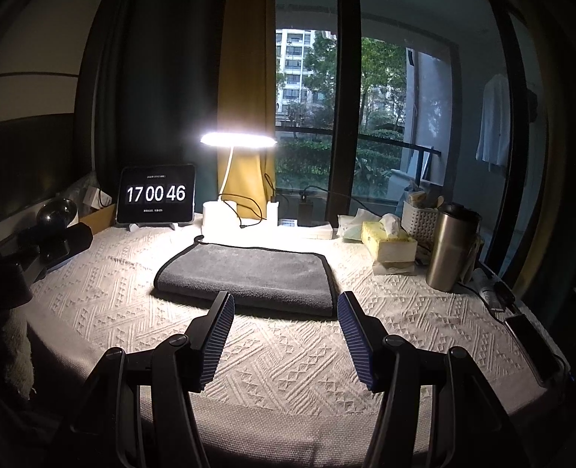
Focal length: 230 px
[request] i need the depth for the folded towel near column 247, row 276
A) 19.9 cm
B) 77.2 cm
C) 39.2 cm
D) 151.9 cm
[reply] C
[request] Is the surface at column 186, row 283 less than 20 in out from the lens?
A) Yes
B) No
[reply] A
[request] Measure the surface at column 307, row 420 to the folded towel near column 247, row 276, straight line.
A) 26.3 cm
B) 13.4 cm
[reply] A
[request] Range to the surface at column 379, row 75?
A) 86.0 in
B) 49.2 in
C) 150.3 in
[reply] A
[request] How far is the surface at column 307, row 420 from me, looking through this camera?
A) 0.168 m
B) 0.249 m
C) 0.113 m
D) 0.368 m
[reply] A
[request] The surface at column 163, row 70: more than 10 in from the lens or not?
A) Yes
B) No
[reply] A
